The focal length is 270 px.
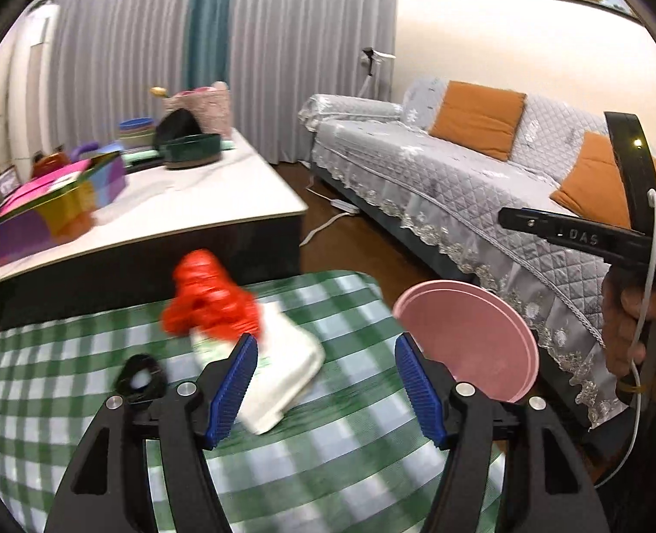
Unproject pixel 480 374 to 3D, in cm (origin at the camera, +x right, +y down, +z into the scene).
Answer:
(30.1, 21.1, 42.8)

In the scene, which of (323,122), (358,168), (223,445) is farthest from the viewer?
(323,122)

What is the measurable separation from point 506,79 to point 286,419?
1729 mm

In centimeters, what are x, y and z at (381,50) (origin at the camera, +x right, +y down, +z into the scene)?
(47.6, -191.8, 174.1)

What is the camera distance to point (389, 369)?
25.2 centimetres

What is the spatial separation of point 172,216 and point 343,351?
10.13 inches

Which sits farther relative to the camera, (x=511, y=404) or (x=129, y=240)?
(x=129, y=240)

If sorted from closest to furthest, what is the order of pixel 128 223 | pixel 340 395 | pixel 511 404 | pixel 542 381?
pixel 511 404 → pixel 340 395 → pixel 128 223 → pixel 542 381

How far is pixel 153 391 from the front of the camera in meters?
0.183

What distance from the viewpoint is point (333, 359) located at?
26.0 centimetres

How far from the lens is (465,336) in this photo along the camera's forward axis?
1.498 feet

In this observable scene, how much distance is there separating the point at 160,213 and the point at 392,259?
0.841 m

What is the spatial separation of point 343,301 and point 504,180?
24.91 inches

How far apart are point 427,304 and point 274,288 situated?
26.6 cm

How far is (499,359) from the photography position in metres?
0.387

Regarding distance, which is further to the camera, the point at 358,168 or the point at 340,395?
the point at 358,168

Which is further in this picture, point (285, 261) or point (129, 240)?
point (285, 261)

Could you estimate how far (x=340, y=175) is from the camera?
4.334ft

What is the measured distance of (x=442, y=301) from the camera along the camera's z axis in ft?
1.461

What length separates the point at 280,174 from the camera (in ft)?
6.098

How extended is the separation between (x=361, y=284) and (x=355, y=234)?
0.800 metres

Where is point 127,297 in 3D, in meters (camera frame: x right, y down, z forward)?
(-0.256, 0.039, 0.268)

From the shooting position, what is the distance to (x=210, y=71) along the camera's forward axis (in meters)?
1.374
